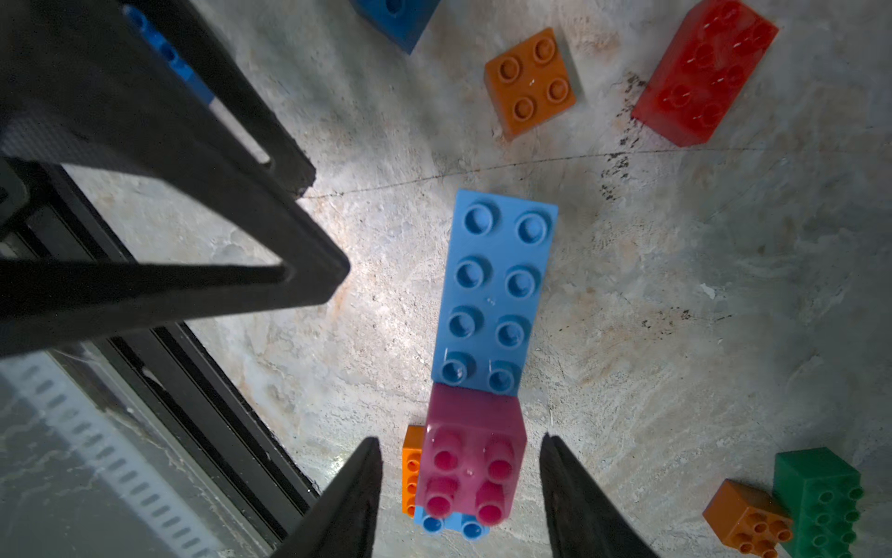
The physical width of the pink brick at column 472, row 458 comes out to 0.031 m.
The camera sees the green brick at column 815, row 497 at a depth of 0.189 m.
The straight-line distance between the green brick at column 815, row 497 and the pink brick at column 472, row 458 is 0.242 m.
